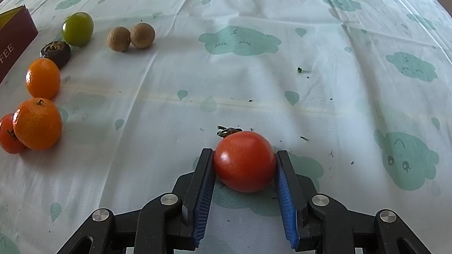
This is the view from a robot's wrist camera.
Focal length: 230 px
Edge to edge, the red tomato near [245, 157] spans three centimetres.
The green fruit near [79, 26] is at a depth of eighteen centimetres.
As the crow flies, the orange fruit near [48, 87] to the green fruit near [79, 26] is seven centimetres.
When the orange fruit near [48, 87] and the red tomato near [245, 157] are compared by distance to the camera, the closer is the red tomato.
